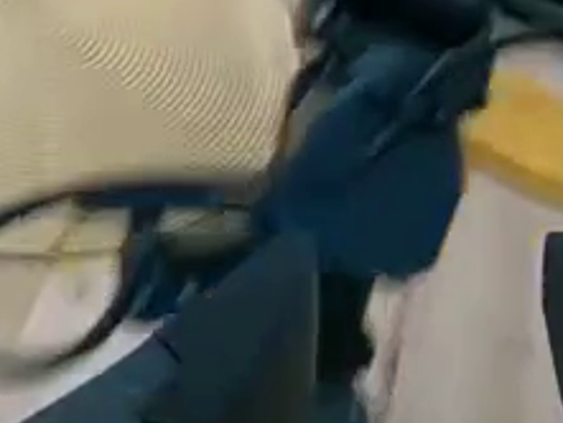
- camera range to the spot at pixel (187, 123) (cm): 59.1
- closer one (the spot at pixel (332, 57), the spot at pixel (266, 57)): spot at pixel (332, 57)
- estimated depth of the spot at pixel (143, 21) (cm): 63.1
